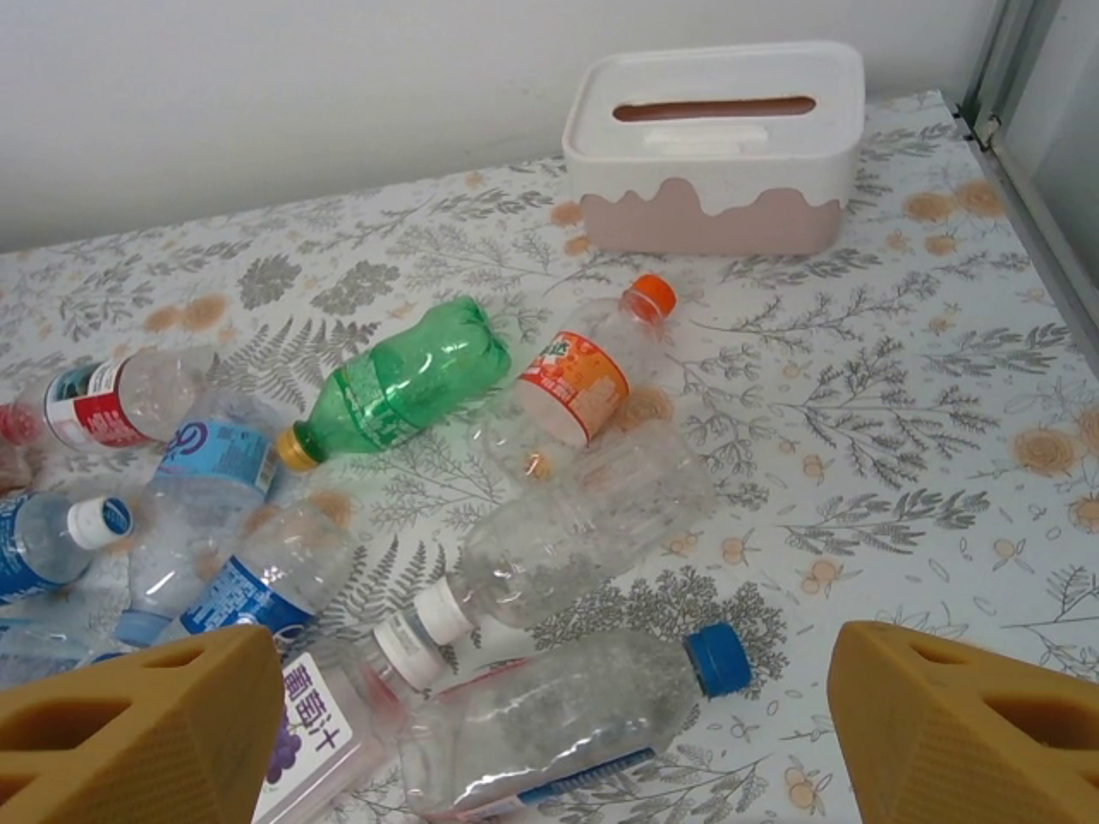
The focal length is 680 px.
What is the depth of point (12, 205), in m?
0.692
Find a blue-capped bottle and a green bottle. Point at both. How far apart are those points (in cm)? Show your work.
Blue-capped bottle: at (52, 533), depth: about 41.3 cm
Green bottle: at (414, 378), depth: about 41.5 cm
Difference across the image: about 24.4 cm
Depth difference = 41.5 - 41.3 = 0.2 cm
Distance = sqrt(difference across the image^2 + depth difference^2) = sqrt(24.4^2 + 0.2^2) = 24.4 cm
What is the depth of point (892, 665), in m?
0.077
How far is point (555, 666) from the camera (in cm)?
30.7
